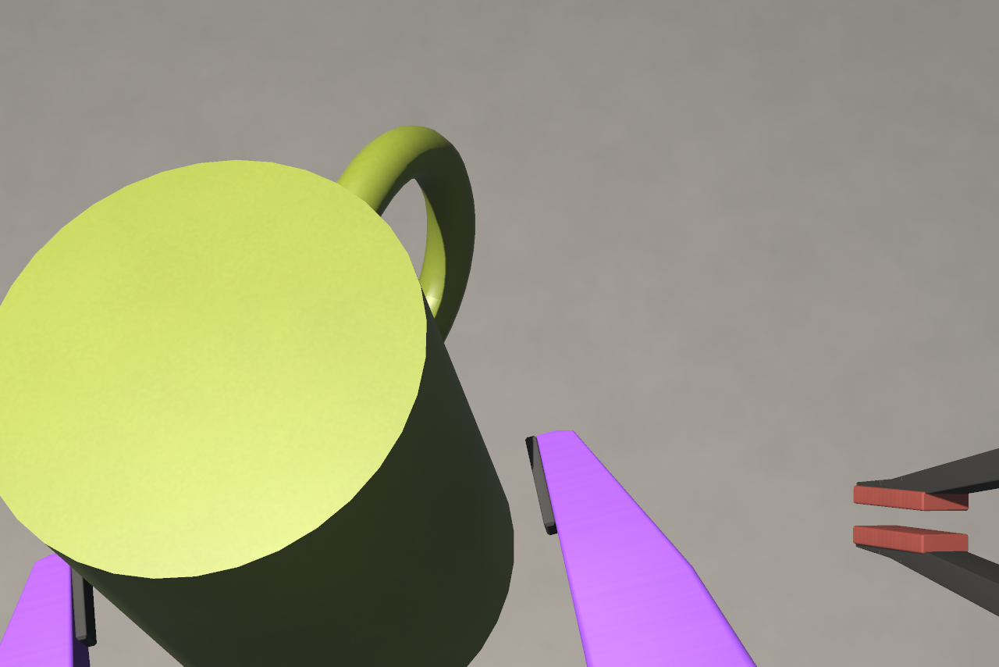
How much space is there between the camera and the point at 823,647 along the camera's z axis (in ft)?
4.598

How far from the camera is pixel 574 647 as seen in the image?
55.24 inches

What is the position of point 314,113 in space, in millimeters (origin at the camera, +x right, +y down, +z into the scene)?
(-188, -224, 1659)

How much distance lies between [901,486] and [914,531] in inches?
0.61

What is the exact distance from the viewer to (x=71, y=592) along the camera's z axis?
0.945ft

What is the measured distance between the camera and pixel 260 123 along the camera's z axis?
65.09 inches

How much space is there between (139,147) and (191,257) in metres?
1.421

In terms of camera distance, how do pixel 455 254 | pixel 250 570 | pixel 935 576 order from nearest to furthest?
1. pixel 250 570
2. pixel 455 254
3. pixel 935 576

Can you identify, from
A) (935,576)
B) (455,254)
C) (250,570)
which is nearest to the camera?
(250,570)

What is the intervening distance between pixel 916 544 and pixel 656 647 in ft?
0.936

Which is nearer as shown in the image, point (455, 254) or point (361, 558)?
point (361, 558)

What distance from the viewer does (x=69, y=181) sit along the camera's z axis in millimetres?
1623

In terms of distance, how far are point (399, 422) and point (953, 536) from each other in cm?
32.8

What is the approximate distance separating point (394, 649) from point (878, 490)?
0.960 ft

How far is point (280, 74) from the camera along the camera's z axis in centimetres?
168.1

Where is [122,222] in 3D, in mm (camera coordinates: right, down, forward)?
(-63, -18, 271)

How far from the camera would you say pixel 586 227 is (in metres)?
1.595

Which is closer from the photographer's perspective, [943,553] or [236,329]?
[236,329]

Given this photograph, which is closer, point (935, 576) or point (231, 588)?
point (231, 588)

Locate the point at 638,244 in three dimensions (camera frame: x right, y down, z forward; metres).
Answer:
(0.135, -0.086, 1.586)

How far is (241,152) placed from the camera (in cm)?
163.7

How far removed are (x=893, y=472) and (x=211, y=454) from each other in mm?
1295

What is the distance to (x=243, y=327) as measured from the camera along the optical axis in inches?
10.15
